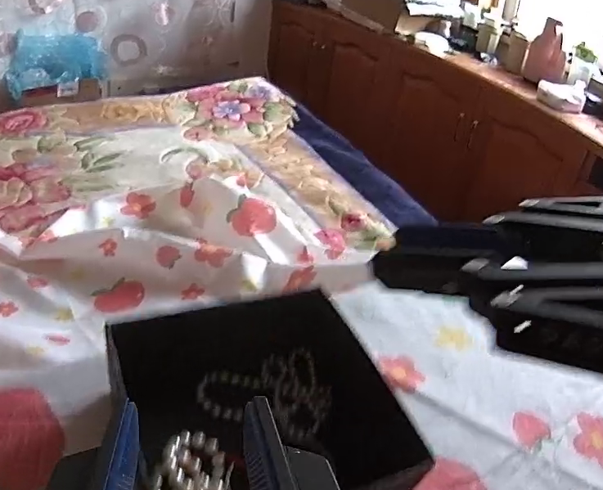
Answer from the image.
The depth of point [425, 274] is 7.8 in.
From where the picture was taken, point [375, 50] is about 68.2 in away.
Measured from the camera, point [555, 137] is 48.9 in away.
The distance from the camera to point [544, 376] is 13.9 in.
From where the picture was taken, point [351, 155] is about 49.3 in away.
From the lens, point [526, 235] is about 8.1 in away.
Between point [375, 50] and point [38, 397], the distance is 68.3 in.
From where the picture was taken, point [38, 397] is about 9.9 in away.
